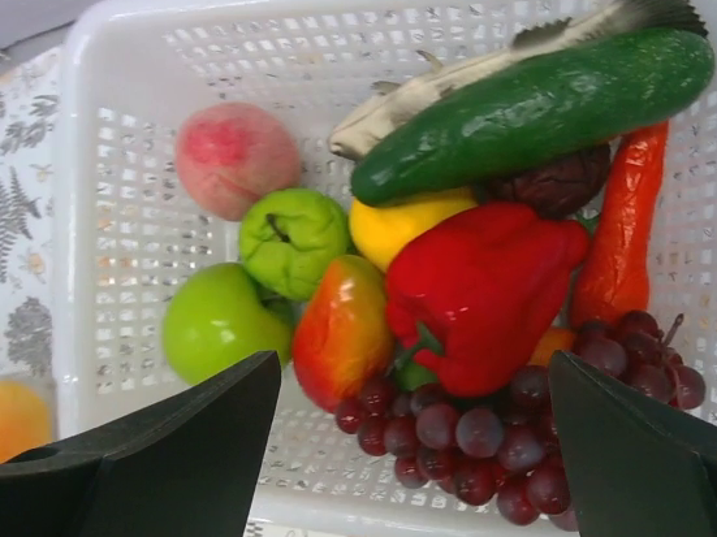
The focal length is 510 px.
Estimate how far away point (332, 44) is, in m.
0.279
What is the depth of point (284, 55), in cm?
28.8
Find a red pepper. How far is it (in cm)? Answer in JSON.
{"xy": [488, 286], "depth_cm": 21.9}
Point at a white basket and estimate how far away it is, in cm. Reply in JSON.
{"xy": [78, 176], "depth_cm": 27.6}
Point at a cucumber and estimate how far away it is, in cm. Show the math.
Position in the image: (534, 104)
Opposite edges: (351, 180), (709, 47)
Size in the image = sqrt((709 - 351)^2 + (180 - 47)^2) = 382 px
True size ≈ 16.8 cm
Distance from the camera = focal length * true size / size in the image = 510 * 16.8 / 382 = 22.4 cm
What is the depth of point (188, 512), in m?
0.092
